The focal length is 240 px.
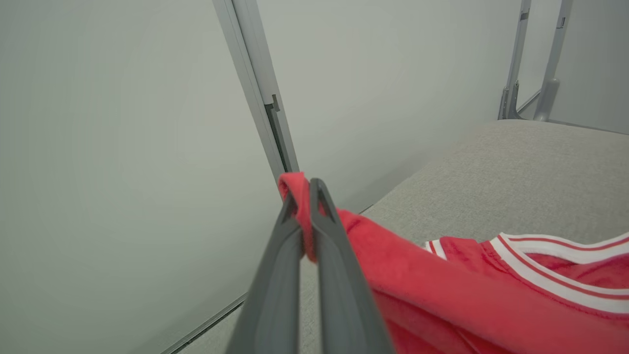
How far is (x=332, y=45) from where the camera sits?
0.482 meters

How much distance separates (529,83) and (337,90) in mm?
1029

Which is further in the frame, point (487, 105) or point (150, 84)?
point (487, 105)

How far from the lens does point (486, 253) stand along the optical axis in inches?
9.75

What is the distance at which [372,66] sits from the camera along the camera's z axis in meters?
0.556

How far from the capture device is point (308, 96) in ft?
1.619

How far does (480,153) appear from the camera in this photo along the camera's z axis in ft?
1.391

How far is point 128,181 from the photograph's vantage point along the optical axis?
364 mm

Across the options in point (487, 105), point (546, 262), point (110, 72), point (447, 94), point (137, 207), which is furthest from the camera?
point (487, 105)

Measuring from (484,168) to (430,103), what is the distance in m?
0.409

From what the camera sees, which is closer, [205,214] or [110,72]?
[110,72]

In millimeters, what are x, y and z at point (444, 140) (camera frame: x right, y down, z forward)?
(457, -103, 845)

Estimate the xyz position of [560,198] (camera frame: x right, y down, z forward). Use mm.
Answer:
(306, 36, 289)

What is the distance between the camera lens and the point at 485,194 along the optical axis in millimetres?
331

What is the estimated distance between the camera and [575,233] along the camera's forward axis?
245 millimetres

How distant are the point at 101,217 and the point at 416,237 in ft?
1.499

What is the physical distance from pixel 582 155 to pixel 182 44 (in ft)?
2.047

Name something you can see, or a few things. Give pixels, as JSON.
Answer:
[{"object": "pinched red cloth", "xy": [302, 207]}]
